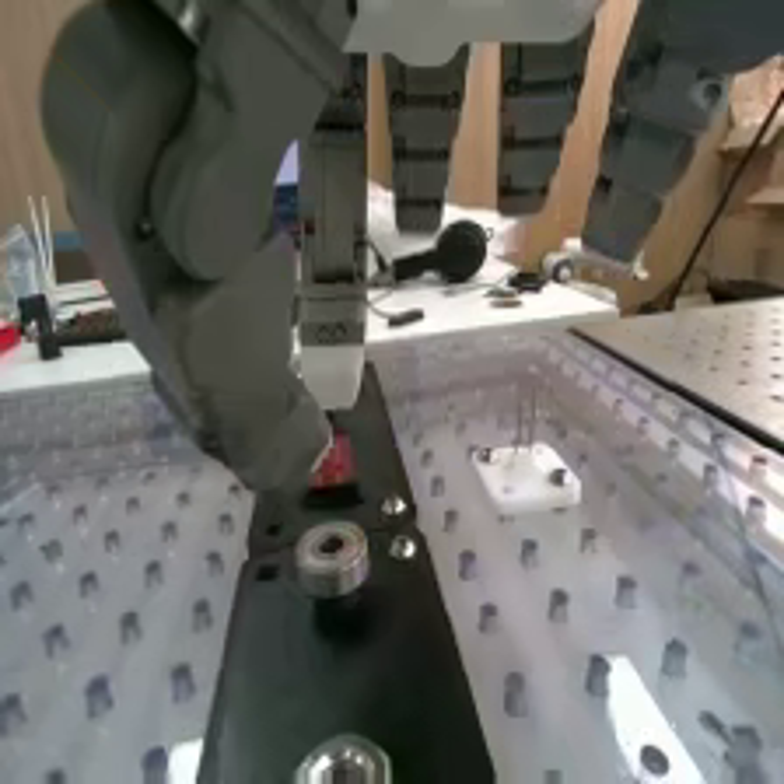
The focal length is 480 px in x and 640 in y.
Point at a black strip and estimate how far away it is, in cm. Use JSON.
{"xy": [411, 673], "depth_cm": 13.2}
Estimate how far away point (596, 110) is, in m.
2.534
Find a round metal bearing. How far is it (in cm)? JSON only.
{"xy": [334, 558], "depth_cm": 14.7}
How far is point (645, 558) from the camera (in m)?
0.173
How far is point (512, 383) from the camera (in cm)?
32.9
